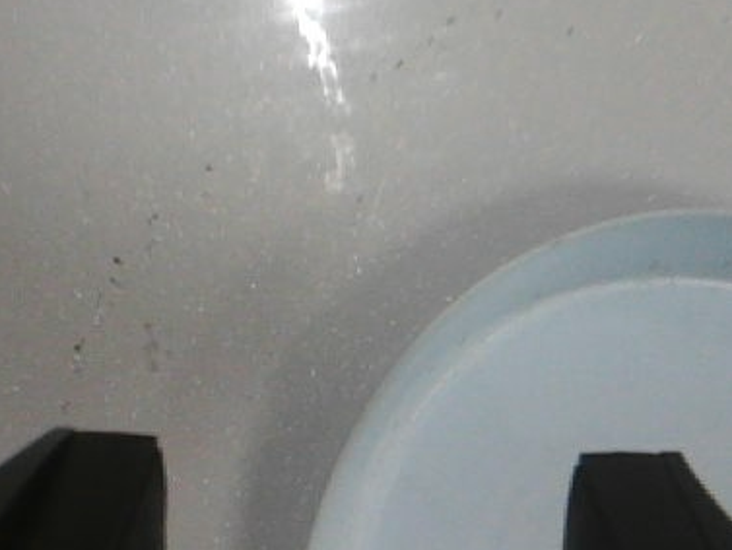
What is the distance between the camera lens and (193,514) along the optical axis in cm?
19.6

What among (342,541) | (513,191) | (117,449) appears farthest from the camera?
(513,191)

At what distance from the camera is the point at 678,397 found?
21.6 centimetres

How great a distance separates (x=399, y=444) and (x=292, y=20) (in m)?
0.101

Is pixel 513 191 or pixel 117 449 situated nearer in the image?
pixel 117 449

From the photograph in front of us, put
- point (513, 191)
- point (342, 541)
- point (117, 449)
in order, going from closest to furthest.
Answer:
point (117, 449), point (342, 541), point (513, 191)

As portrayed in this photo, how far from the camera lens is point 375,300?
21.2cm

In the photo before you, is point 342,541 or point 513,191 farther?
point 513,191

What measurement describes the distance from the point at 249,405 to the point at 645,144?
0.369ft

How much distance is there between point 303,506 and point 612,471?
0.345 ft

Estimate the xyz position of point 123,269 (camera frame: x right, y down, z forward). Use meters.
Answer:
(-0.052, -0.001, 0.206)

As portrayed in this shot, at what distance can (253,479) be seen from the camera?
0.656 ft

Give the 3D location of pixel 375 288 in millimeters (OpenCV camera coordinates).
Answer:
(2, 3, 212)

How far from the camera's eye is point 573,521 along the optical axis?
4.41 inches

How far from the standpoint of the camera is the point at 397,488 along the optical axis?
0.203 metres

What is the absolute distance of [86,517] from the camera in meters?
0.093

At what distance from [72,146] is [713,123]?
151 millimetres

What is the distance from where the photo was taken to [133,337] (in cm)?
20.3

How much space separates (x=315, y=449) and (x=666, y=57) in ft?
0.421

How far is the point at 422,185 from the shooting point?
0.219m

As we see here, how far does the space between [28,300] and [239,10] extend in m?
0.081

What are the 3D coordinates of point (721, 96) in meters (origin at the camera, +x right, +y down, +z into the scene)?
(0.087, -0.044, 0.234)
